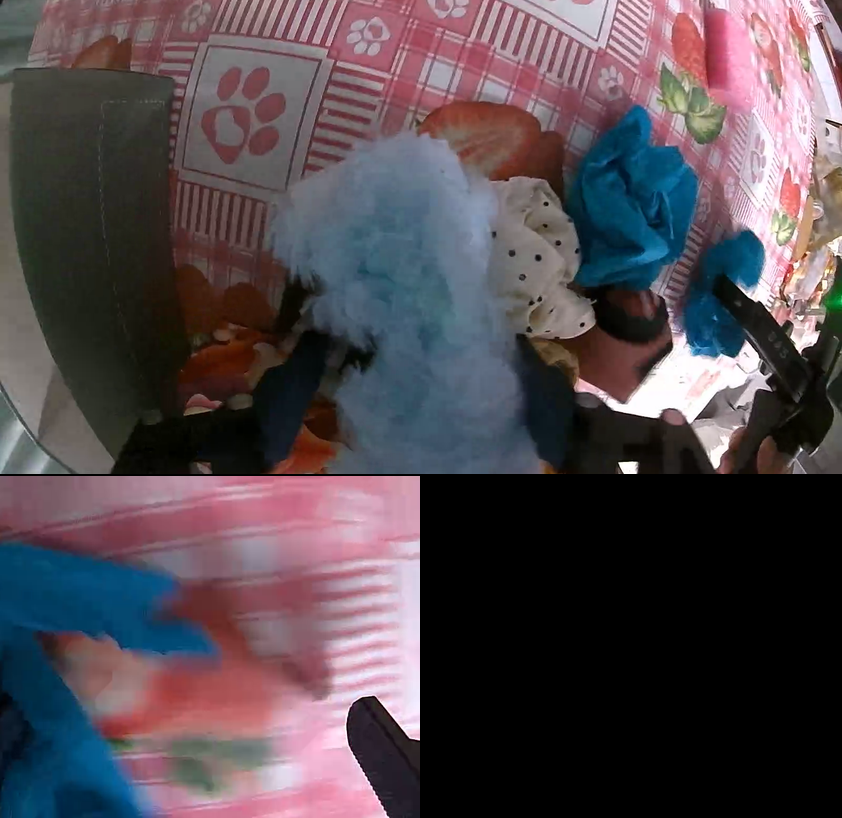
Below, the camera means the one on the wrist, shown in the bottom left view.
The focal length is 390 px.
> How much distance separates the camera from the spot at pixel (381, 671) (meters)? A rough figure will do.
Maybe 0.13 m.
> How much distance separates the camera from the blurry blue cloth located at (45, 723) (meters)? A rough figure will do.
Maybe 0.11 m.
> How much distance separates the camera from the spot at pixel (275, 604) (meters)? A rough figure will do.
Maybe 0.12 m.
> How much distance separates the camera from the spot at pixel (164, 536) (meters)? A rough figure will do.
Maybe 0.11 m.
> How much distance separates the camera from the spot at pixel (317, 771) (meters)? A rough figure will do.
Maybe 0.14 m.
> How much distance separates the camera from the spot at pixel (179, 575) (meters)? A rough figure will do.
Maybe 0.12 m.
